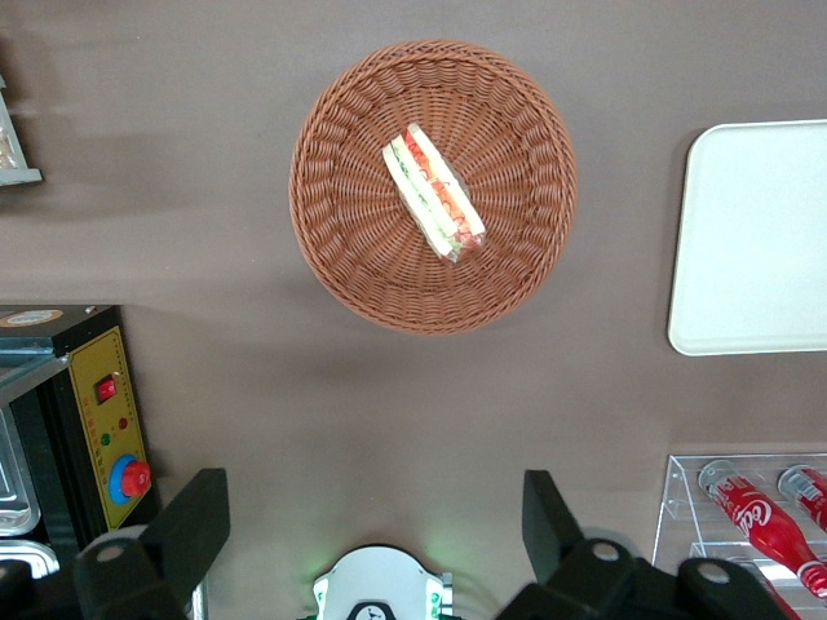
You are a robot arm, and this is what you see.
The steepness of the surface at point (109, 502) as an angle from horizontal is 85°.
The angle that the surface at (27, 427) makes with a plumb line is 83°.
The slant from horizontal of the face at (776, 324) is 0°.
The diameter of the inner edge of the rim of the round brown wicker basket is 28 centimetres.
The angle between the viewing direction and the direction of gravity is 17°.
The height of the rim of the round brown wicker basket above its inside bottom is 5 centimetres.
